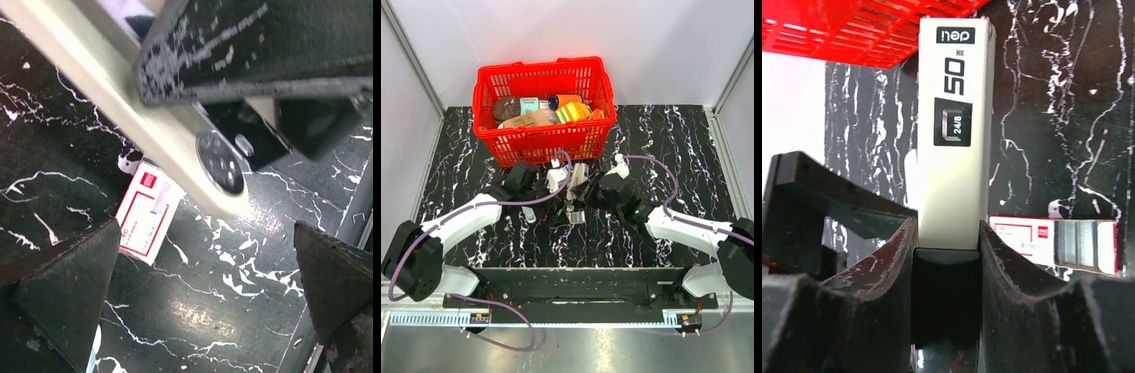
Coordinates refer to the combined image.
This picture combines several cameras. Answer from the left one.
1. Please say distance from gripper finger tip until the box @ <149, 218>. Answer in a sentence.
From the fingertips, the distance to the box @ <149, 218> comes to 3.4 inches.
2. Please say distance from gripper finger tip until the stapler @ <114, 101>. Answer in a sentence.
From the fingertips, the distance to the stapler @ <114, 101> comes to 3.2 inches.
